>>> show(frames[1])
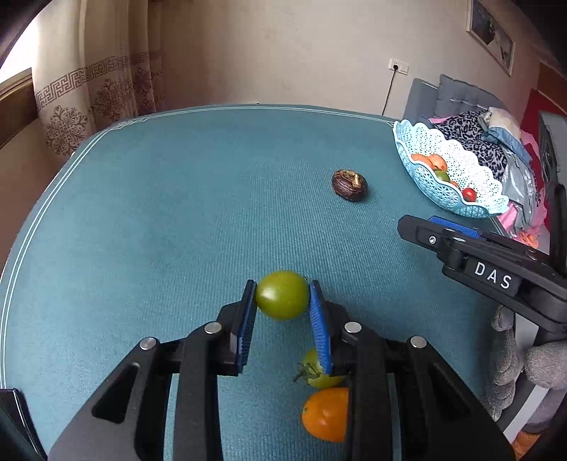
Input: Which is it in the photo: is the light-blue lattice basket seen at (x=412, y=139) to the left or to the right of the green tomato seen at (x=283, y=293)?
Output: Right
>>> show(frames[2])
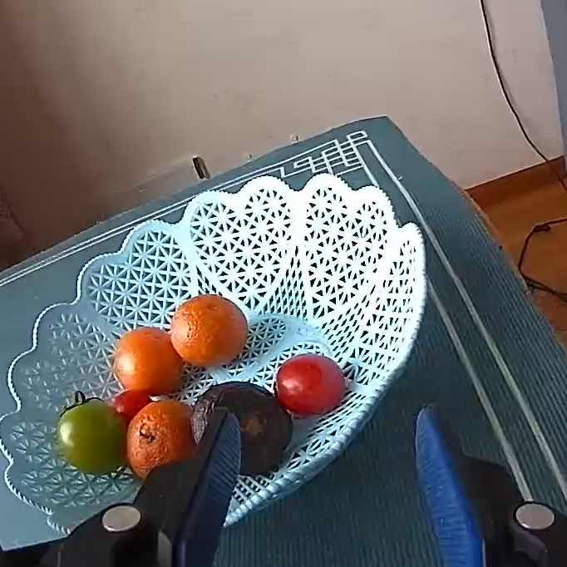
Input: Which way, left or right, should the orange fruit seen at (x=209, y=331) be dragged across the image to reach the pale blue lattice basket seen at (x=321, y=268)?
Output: Right
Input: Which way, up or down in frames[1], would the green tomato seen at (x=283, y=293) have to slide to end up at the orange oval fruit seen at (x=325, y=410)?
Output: Down
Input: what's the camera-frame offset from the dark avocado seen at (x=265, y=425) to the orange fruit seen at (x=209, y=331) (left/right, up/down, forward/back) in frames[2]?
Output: 32 millimeters to the left, 35 millimeters up and 42 millimeters forward
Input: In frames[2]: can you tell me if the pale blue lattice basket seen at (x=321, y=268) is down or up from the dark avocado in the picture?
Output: Up
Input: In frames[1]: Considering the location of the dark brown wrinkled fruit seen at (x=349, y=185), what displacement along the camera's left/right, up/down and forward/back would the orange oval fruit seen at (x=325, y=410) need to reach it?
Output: 48 millimeters to the right, 139 millimeters up and 132 millimeters forward
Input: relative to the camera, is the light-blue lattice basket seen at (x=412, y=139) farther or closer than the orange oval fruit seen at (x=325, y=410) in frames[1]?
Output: Farther
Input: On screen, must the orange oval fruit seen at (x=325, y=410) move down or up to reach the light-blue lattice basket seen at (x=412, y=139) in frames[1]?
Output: Up
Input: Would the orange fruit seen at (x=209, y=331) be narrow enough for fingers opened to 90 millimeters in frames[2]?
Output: Yes
